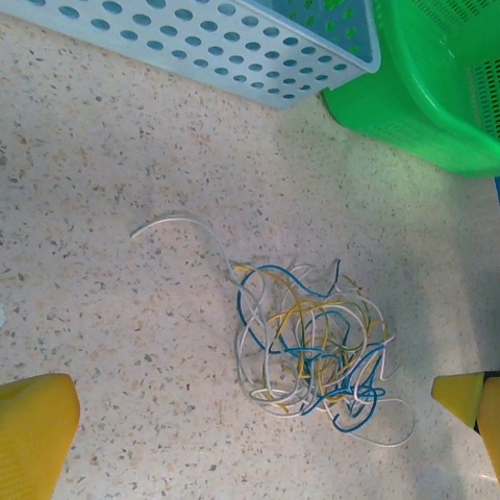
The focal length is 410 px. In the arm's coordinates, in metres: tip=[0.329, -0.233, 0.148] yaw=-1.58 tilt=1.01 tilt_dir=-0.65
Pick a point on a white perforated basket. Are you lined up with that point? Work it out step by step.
White perforated basket: pixel (272, 52)
Spot straight below the gripper: (79, 379)
Error right in the image ≈ 0.064 m
Error up in the image ≈ 0.182 m
Image right, in the arm's axes = (cos(yaw), sin(yaw)) = (cos(-1.58), sin(-1.58)) = (-0.009, -1.000)
Image up, in the arm's axes = (-sin(yaw), cos(yaw)) = (1.000, -0.009)
Move = error right · image right + error up · image up = 0.064 · (-0.009, -1.000) + 0.182 · (1.000, -0.009) = (0.181, -0.066) m
Target = tip + move = (0.329, -0.233) + (0.181, -0.066) = (0.510, -0.299) m
Distance to move = √(0.181² + (-0.066)²) = 0.193 m
Lined up (within 0.02 m)? 0.193 ≥ 0.02, so no
